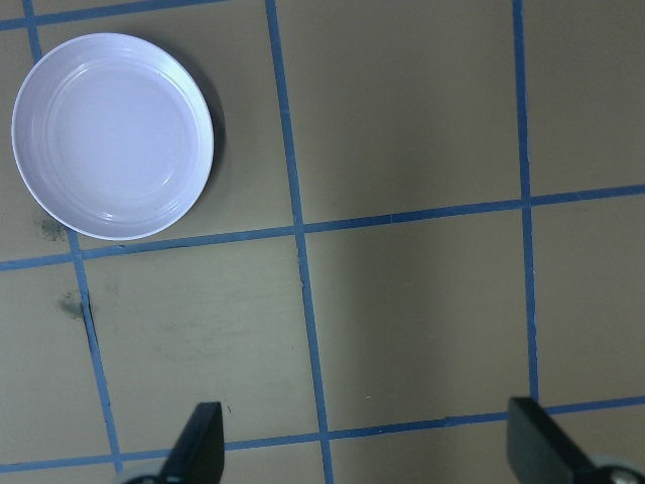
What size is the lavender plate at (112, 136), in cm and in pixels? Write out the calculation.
True span ≈ 20.1 cm
Opposite edges: (112, 33), (112, 240)
Span in the image = 240 − 33 = 207 px
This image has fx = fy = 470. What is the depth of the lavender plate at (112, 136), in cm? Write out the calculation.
Distance from the camera = focal length × true span / span in the image = 470 × 20.1 / 207 = 45.6 cm
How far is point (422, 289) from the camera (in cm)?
50.5
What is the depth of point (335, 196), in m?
0.49
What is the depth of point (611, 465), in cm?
53.7
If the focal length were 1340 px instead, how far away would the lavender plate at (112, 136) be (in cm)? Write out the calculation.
Distance from the camera = focal length × true span / span in the image = 1340 × 20.1 / 207 = 130.1 cm
